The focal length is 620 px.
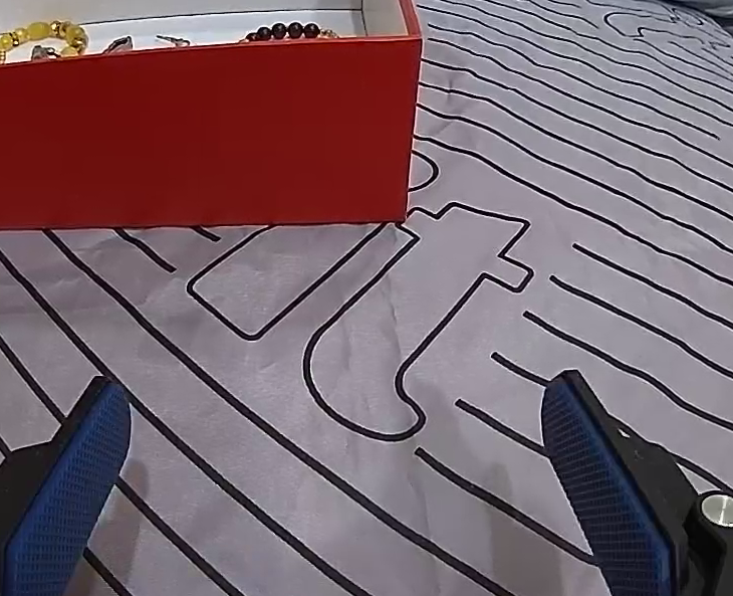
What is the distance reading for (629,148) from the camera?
0.796 feet

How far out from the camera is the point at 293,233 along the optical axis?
0.200 m

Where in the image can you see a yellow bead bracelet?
(37, 41)

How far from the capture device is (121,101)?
0.160 meters

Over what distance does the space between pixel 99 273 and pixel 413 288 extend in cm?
9.9

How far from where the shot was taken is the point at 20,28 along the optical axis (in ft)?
0.992

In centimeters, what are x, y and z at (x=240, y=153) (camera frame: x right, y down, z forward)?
(-3.7, -4.3, 17.9)

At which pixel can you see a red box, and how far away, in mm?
(123, 142), 171 mm

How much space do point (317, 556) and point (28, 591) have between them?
0.255 ft

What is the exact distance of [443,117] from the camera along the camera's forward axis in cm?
25.0

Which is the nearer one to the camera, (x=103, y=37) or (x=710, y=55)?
(x=103, y=37)

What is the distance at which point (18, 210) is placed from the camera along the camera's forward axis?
189 millimetres

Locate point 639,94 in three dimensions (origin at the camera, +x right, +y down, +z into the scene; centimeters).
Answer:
(13.4, -9.5, 27.1)

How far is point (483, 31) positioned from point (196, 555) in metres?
0.283

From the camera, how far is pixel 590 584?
130 millimetres

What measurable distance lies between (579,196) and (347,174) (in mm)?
91

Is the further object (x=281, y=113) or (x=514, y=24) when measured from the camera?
(x=514, y=24)

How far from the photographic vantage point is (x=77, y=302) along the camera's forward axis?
0.582 ft

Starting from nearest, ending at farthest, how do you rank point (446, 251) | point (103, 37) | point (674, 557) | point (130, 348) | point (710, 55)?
point (674, 557) → point (130, 348) → point (446, 251) → point (103, 37) → point (710, 55)
